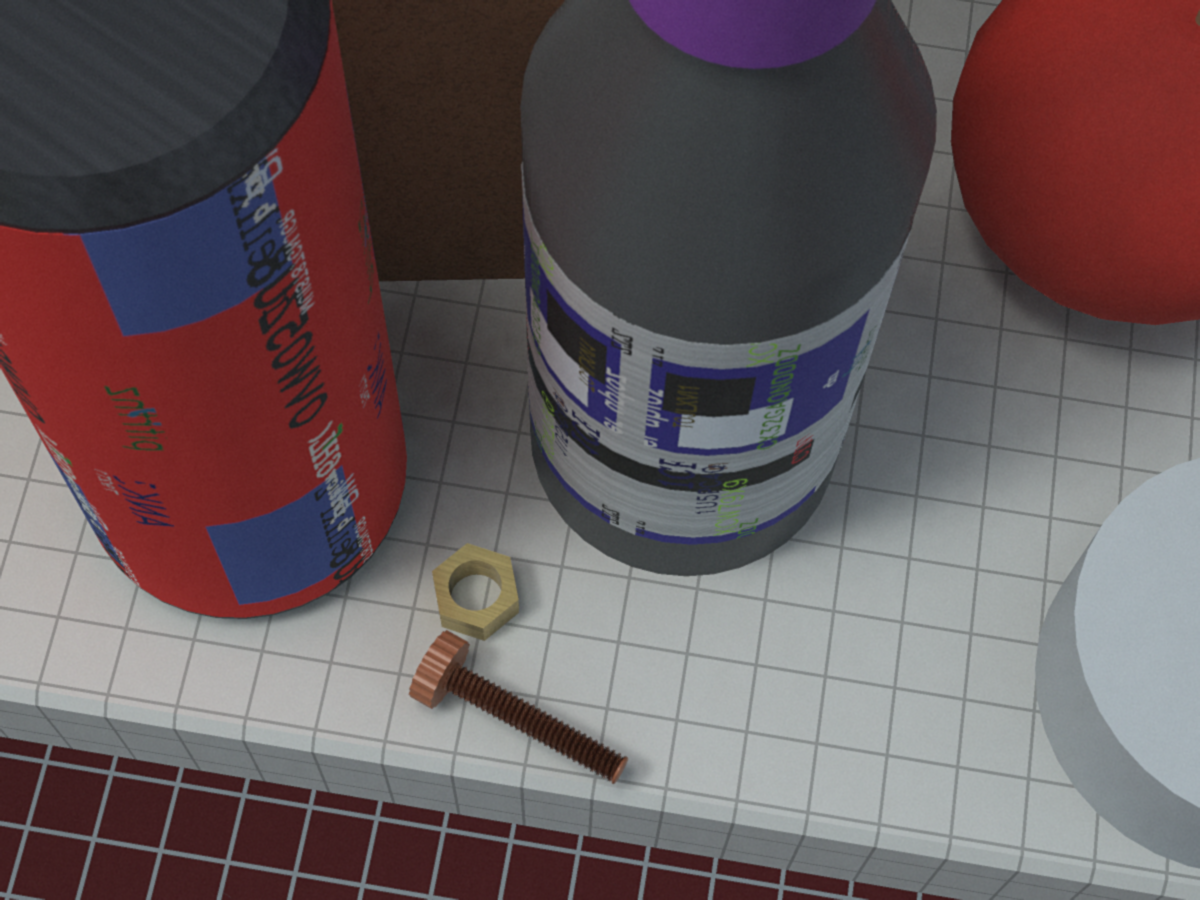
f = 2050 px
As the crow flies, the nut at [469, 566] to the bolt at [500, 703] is 2.5 centimetres.
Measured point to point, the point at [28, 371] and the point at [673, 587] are 12.2 centimetres apart.
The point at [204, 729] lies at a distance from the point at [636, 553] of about 7.5 centimetres.
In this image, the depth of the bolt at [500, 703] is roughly 32.2 centimetres.
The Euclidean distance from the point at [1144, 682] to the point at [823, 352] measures 7.7 centimetres.
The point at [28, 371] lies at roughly 25.5 centimetres from the camera.
